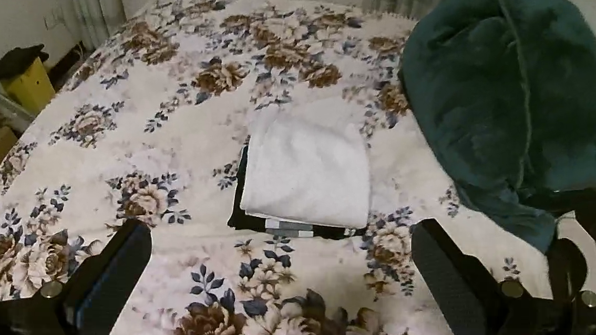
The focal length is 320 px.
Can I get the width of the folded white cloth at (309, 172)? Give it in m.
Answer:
0.249 metres
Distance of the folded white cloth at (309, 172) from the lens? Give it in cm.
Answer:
62.2 centimetres
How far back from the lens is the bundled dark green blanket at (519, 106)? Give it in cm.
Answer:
72.3 centimetres
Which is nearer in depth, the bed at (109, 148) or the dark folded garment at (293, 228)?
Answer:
the dark folded garment
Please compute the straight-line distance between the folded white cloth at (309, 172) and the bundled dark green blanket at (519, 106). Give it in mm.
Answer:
640 millimetres
